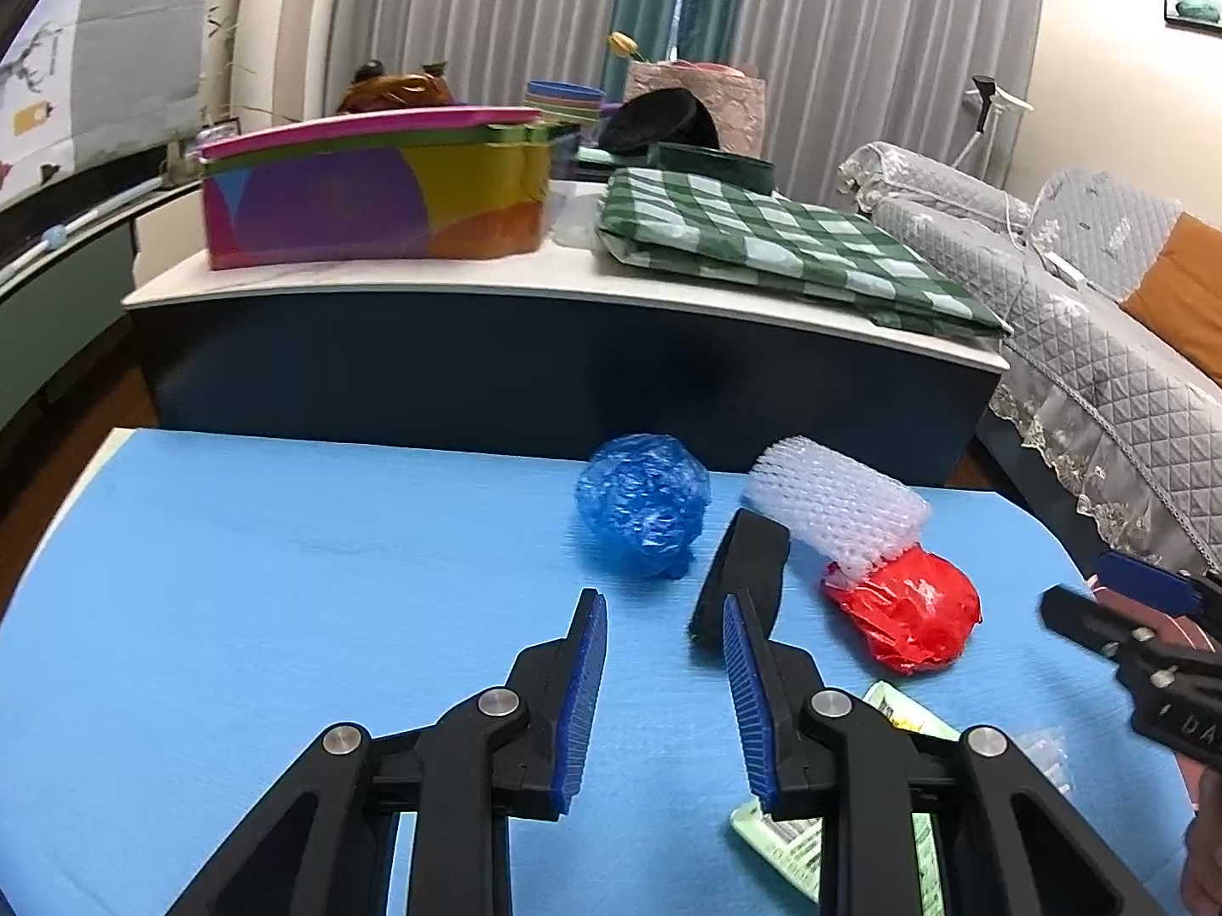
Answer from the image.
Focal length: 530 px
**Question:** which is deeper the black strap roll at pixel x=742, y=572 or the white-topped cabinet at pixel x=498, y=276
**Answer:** the white-topped cabinet

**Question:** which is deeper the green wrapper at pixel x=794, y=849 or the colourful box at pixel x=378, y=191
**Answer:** the colourful box

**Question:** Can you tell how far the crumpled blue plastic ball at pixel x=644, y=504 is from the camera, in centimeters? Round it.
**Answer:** 22 centimeters

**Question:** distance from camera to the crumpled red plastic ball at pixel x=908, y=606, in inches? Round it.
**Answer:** 8 inches

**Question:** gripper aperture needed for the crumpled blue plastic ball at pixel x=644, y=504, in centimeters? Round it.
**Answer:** 6 centimeters

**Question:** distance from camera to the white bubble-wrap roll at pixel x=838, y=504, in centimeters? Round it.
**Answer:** 24 centimeters

